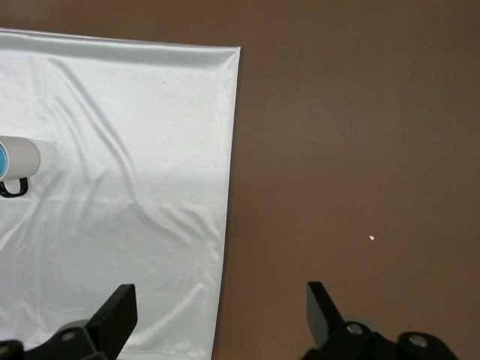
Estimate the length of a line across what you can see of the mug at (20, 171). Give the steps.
Real size ≈ 12.7 cm
Edge pixels: (20, 137), (20, 196)
Size in pixels = 196 − 137 = 59 px
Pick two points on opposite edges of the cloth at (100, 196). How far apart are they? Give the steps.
Real size ≈ 43.4 cm
Edge pixels: (28, 191), (226, 207)
Size in pixels = √((226 − 28)² + (207 − 191)²) = 199 px
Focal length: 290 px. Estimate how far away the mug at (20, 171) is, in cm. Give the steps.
Depth = focal length × real size / size in pixels = 290 × 12.7 / 59 = 62.4 cm
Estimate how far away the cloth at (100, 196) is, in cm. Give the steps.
Depth = focal length × real size / size in pixels = 290 × 43.4 / 199 = 63.2 cm
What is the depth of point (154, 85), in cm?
58.6
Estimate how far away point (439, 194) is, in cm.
57.6
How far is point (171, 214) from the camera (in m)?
0.614
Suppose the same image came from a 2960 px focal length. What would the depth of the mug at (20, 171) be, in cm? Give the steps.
Depth = focal length × real size / size in pixels = 2960 × 12.7 / 59 = 637.2 cm
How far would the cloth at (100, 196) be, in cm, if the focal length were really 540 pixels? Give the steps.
Depth = focal length × real size / size in pixels = 540 × 43.4 / 199 = 117.8 cm
